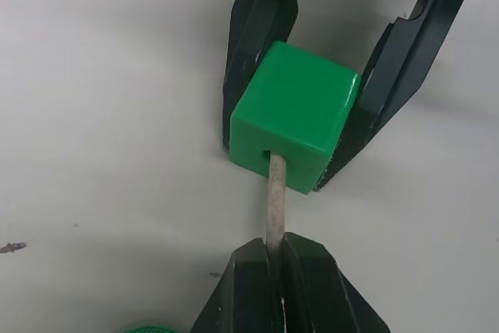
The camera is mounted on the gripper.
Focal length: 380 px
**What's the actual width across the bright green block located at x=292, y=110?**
2.9 cm

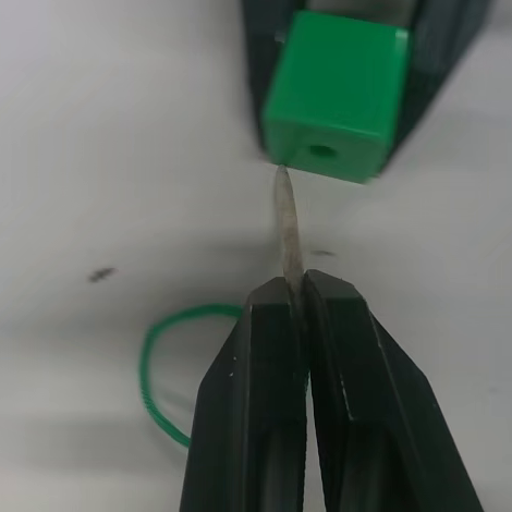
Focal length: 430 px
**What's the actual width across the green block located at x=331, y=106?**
2.8 cm

